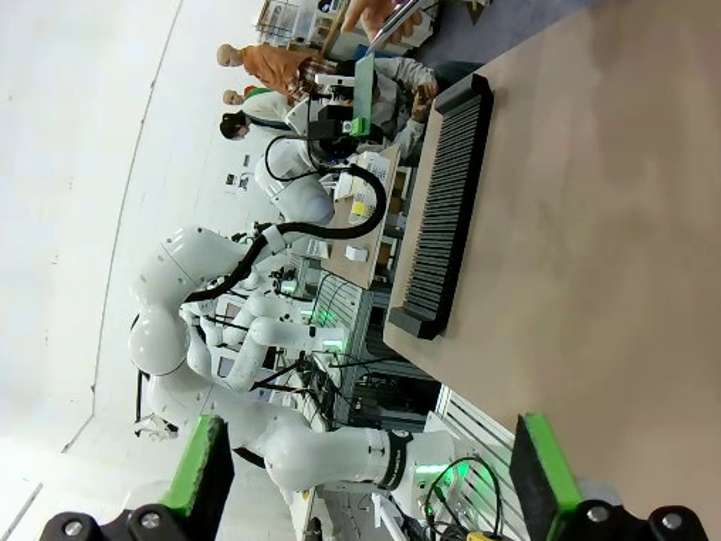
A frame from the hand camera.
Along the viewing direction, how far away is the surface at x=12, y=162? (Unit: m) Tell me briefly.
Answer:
The surface at x=12, y=162 sits 4.33 m from the camera.
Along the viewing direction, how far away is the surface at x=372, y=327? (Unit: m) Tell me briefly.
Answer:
The surface at x=372, y=327 sits 2.26 m from the camera.
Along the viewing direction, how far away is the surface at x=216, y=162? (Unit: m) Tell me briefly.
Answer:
The surface at x=216, y=162 sits 4.97 m from the camera.
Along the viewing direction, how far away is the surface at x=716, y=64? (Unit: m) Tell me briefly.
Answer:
The surface at x=716, y=64 sits 0.38 m from the camera.
